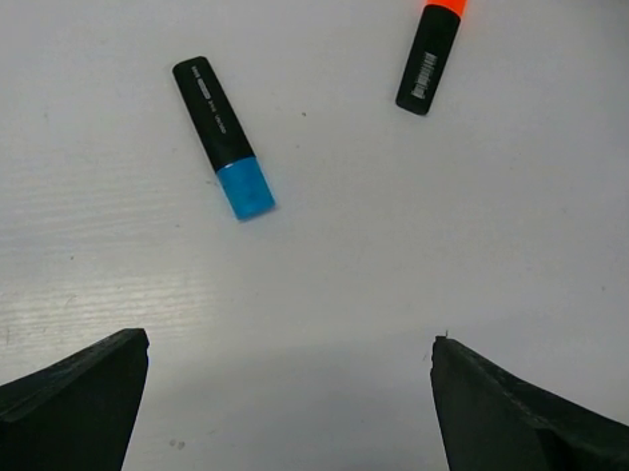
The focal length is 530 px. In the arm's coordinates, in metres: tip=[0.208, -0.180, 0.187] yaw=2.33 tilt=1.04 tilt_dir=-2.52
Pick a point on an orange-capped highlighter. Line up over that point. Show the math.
Orange-capped highlighter: at (445, 6)
Where the gripper would land: (234, 354)
Offset right in the picture: about 0.134 m
Offset up in the picture: about 0.237 m
Picture right, in the arm's axes = (cos(yaw), sin(yaw)) = (cos(2.33), sin(2.33)) = (-0.688, 0.725)
Picture up, in the arm's axes = (-sin(yaw), cos(yaw)) = (-0.725, -0.688)
Move = offset right * picture right + offset up * picture up = 0.134 * (-0.688, 0.725) + 0.237 * (-0.725, -0.688) = (-0.264, -0.066) m
New position = tip + move = (0.208, -0.180) + (-0.264, -0.066) = (-0.056, -0.246) m
Distance to move = sqrt((-0.264)^2 + (-0.066)^2) = 0.272 m
Lined up before moving (within 0.02 m)? 0.272 >= 0.02, so no
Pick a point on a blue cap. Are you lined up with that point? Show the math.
Blue cap: at (243, 182)
Where the gripper would land: (234, 354)
Offset right in the picture: about 0.001 m
Offset up in the picture: about 0.104 m
Picture right, in the arm's axes = (cos(yaw), sin(yaw)) = (cos(2.33), sin(2.33)) = (-0.688, 0.725)
Picture up, in the arm's axes = (-sin(yaw), cos(yaw)) = (-0.725, -0.688)
Move = offset right * picture right + offset up * picture up = 0.001 * (-0.688, 0.725) + 0.104 * (-0.725, -0.688) = (-0.076, -0.071) m
New position = tip + move = (0.208, -0.180) + (-0.076, -0.071) = (0.132, -0.251) m
Distance to move = sqrt((-0.076)^2 + (-0.071)^2) = 0.104 m
Lined up (within 0.02 m)? 0.104 >= 0.02, so no
